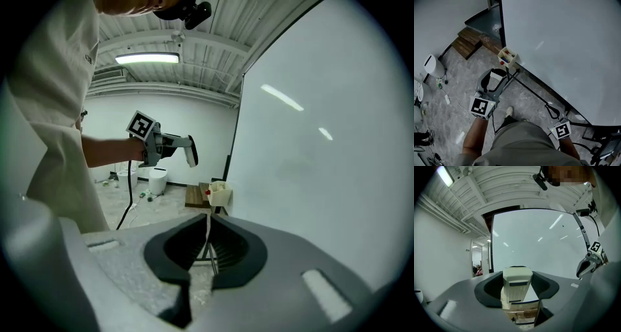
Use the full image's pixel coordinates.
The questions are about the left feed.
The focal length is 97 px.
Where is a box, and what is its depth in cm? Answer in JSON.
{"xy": [219, 194], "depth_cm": 47.2}
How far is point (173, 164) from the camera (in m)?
2.56
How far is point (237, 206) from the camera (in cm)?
40.9
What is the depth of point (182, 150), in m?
2.53
